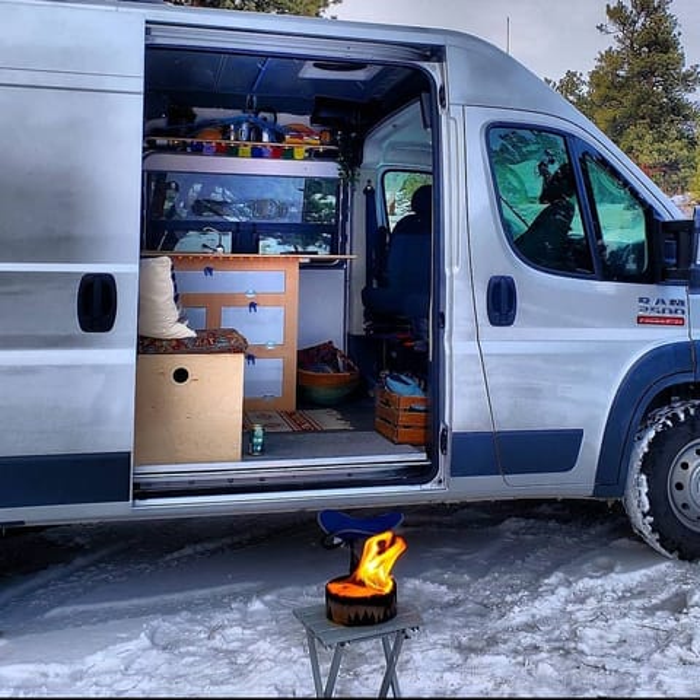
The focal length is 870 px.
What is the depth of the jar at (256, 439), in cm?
419.5
